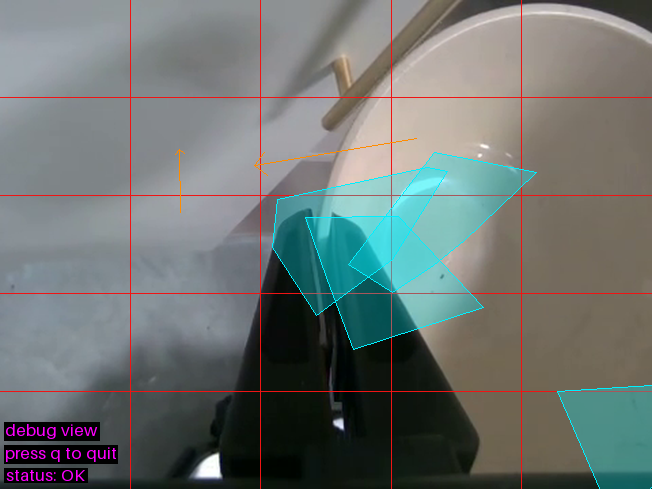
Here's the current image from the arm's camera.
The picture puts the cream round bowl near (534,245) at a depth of 18.3 centimetres.
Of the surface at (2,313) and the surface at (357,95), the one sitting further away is the surface at (2,313).
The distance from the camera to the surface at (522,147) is 17.3 centimetres.
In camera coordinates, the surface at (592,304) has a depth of 17.7 centimetres.
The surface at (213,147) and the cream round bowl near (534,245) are 24.3 centimetres apart.
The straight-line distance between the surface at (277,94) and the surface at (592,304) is 20.9 centimetres.
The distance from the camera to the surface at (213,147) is 34.0 centimetres.
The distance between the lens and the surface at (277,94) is 28.4 centimetres.
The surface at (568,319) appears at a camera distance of 17.7 centimetres.
